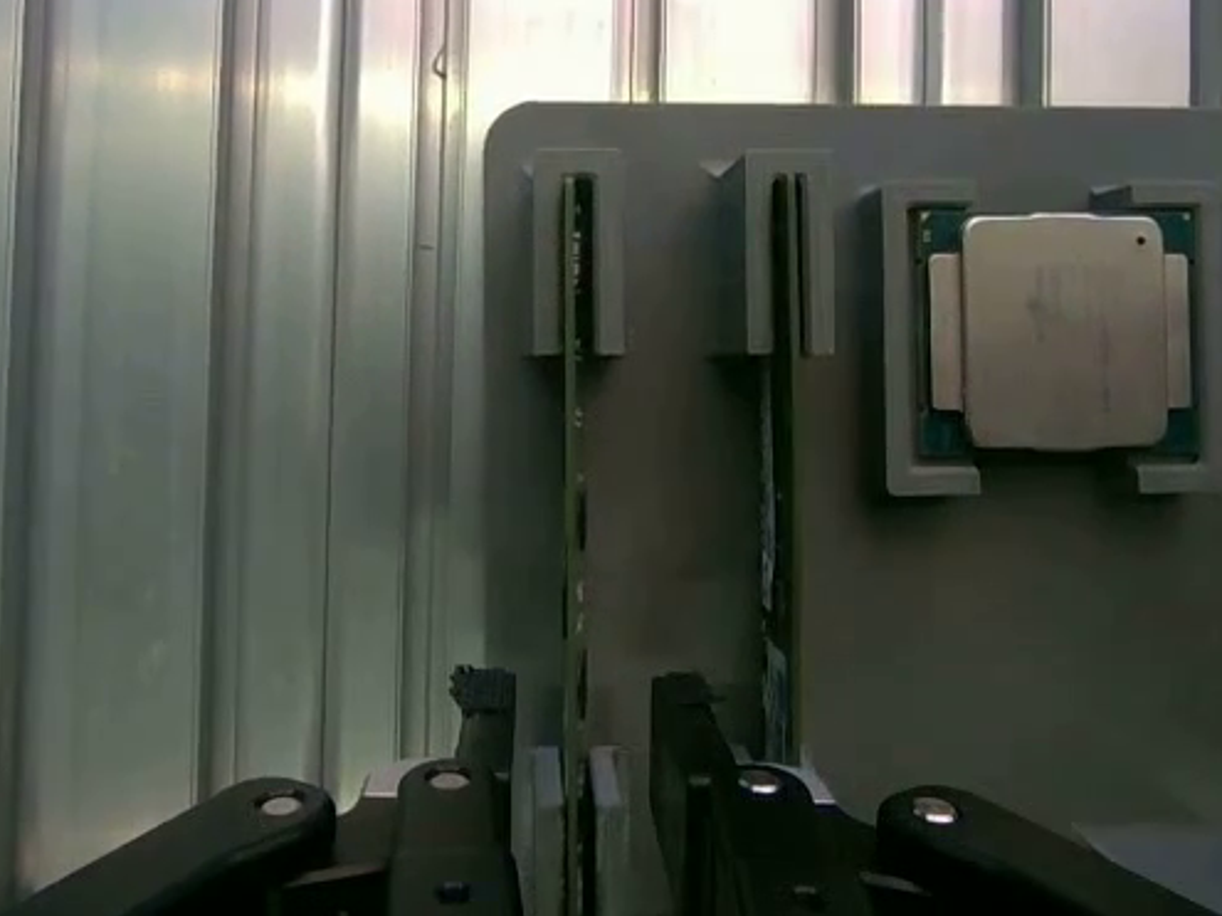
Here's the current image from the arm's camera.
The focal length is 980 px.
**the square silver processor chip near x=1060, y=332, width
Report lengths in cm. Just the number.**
3.8

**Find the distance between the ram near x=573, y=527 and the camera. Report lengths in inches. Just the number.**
6.7

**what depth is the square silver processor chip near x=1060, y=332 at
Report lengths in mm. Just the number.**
175

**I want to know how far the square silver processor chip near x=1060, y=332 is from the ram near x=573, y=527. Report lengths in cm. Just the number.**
9.5

